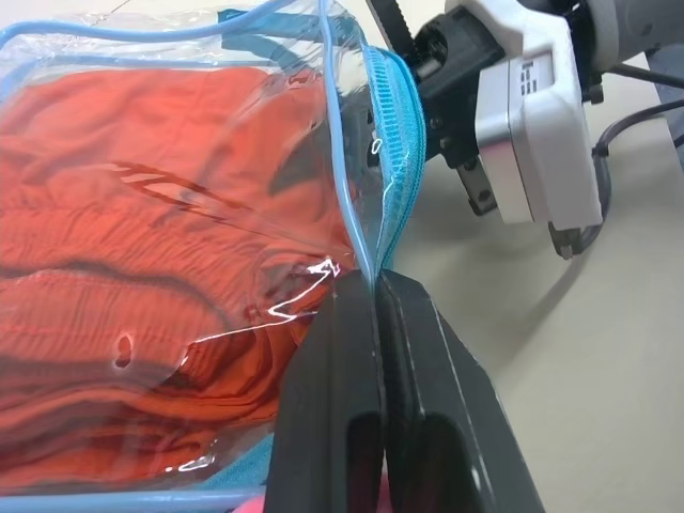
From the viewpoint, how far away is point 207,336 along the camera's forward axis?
0.372 ft

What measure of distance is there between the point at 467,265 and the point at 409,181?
108 mm

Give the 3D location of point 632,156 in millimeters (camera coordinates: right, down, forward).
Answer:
(161, -57, 232)

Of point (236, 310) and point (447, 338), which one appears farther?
point (236, 310)

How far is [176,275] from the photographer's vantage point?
12.4 cm

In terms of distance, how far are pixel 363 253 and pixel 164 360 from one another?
2.44 inches

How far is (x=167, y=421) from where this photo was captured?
0.362 ft

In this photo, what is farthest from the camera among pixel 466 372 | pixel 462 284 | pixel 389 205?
pixel 462 284

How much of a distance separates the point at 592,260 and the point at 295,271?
14.4 centimetres

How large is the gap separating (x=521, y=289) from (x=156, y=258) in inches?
5.91

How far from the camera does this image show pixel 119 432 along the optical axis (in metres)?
0.110

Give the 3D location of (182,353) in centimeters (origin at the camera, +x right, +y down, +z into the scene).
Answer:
(-4.3, 2.5, 11.2)

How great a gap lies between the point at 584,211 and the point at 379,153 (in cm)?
6.3

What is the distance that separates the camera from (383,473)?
6.6cm

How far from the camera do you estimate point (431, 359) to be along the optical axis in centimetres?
6.5

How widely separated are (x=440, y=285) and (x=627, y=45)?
12.0 cm

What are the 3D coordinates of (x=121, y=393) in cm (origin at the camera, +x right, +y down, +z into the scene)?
(-5.9, 3.6, 11.1)

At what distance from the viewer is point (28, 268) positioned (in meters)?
0.130

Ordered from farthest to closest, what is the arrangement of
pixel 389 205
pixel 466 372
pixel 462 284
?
pixel 462 284, pixel 389 205, pixel 466 372

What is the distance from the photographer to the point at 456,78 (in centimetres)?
14.5

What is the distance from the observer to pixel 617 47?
0.519 feet

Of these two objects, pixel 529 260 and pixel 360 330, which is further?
pixel 529 260

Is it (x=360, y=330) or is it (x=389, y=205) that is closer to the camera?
(x=360, y=330)
